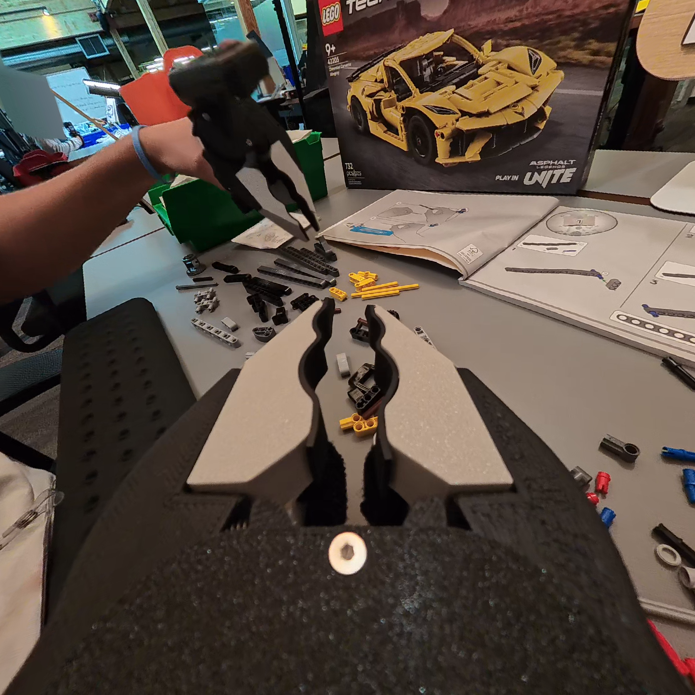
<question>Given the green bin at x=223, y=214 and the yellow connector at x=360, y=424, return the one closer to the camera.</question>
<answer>yellow connector</answer>
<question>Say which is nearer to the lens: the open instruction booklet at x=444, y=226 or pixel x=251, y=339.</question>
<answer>pixel x=251, y=339</answer>
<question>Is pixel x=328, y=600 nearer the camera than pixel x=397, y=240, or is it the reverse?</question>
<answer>pixel x=328, y=600</answer>
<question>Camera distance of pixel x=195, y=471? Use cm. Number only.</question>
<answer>6.7</answer>
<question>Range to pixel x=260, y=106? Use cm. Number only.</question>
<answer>32.1</answer>
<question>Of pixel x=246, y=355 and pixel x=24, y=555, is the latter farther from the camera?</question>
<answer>Nope.</answer>
